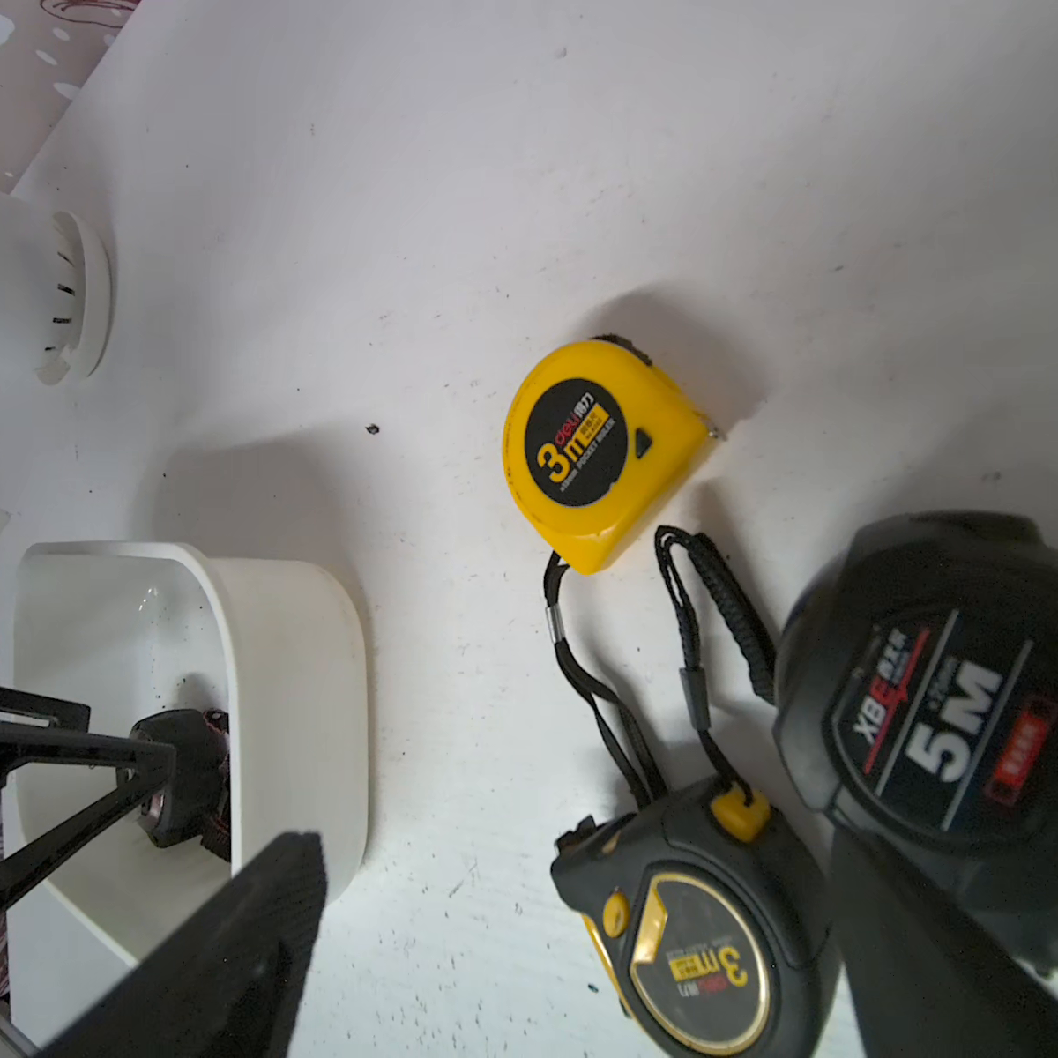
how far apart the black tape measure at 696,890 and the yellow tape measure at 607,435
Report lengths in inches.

4.4 in.

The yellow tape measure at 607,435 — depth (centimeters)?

16.9 cm.

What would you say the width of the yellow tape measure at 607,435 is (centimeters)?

5.7 cm.

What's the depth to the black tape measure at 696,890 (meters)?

0.146 m.

